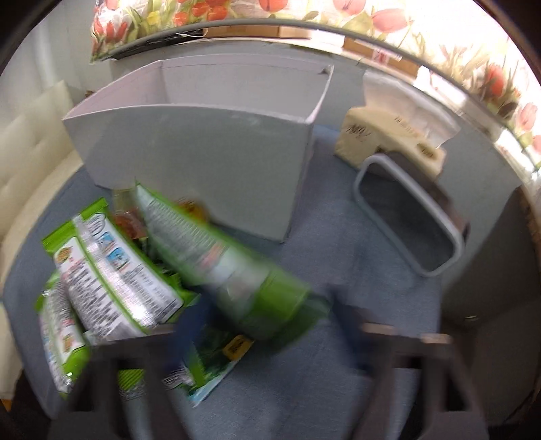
What's the straight distance from the surface at (x=181, y=320) over to the surface at (x=113, y=166)? Give it in mm. 192
Looking at this photo, what's the depth of the surface at (x=445, y=237)? Give it in mm. 137
Farther one, the surface at (x=113, y=166) or the surface at (x=181, y=320)? surface at (x=113, y=166)
Estimate, in the real 3D scene, the distance from the surface at (x=399, y=150) to the surface at (x=373, y=306). Give it in mm. 171
